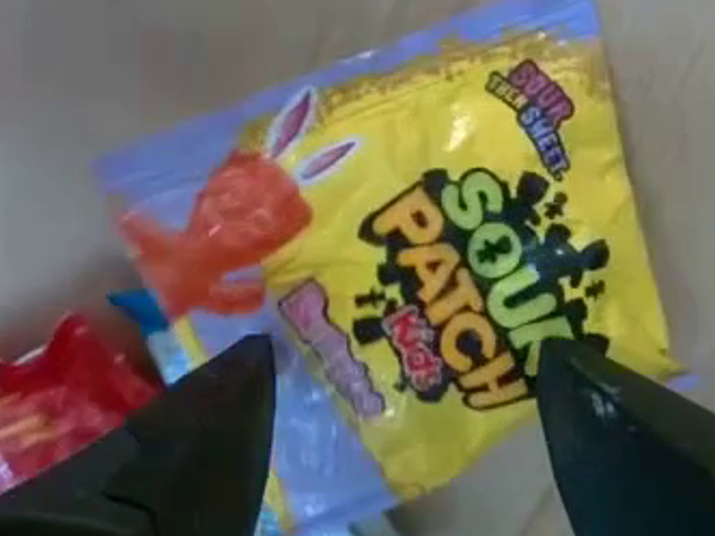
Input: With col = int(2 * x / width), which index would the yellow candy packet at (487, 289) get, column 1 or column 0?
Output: column 1
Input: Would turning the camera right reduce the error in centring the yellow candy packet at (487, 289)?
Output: yes
